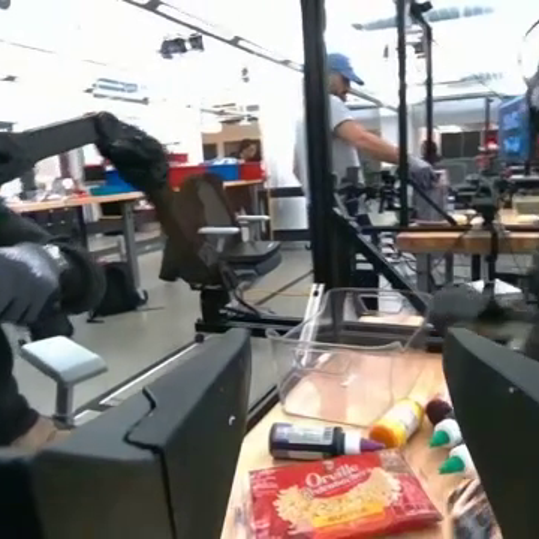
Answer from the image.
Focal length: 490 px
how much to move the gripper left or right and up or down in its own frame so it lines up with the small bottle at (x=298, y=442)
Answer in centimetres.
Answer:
left by 2.1 centimetres and down by 29.6 centimetres
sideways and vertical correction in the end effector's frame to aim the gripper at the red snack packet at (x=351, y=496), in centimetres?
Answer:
right by 2.8 centimetres and down by 29.4 centimetres
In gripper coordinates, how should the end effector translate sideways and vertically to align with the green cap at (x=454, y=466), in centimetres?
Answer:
right by 13.0 centimetres and down by 28.8 centimetres
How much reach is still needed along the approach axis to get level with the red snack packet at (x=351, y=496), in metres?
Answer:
approximately 0.242 metres
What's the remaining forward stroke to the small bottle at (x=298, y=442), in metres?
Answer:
approximately 0.316 metres
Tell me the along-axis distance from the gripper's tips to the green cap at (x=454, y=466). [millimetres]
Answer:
approximately 272 millimetres
